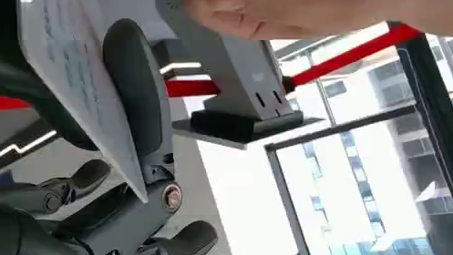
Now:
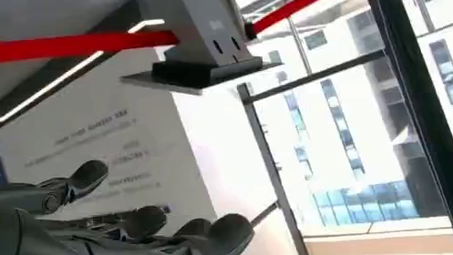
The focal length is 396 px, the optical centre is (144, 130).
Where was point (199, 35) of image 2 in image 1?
[242, 88]
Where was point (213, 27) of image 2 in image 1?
[256, 80]
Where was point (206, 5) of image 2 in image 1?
[248, 57]
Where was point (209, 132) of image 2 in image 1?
[230, 178]
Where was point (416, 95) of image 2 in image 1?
[447, 151]
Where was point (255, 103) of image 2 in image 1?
[279, 151]
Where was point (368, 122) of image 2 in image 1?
[390, 175]
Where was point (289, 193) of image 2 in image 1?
[310, 246]
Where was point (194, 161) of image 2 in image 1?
[214, 207]
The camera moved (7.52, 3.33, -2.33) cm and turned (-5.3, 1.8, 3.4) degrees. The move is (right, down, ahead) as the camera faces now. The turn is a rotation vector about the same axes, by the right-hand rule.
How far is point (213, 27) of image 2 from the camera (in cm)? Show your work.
Same point in image 1: (256, 80)
Lens distortion: small
Corrected for the turn = (256, 80) rotated by (5.3, -1.8, -3.4) degrees = (240, 37)
Disparity in x = 240 - 213 = 27 px
Pixels from centre = 240 - 144 = 96 px
Depth = (focal length * move right - pixels from centre * move ahead) / disparity = (396 * 7.52 - 96 * (-2.33)) / 27 = (2977.92 - (-223.68)) / 27 = 3201.6 / 27 = 118.6 cm
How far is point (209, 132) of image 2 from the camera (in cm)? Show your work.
Same point in image 1: (230, 178)
Lens distortion: small
Corrected for the turn = (230, 178) rotated by (5.3, -1.8, -3.4) degrees = (218, 136)
Disparity in x = 218 - 209 = 9 px, too small to triangulate
Depth by eye ~ 327.2 cm
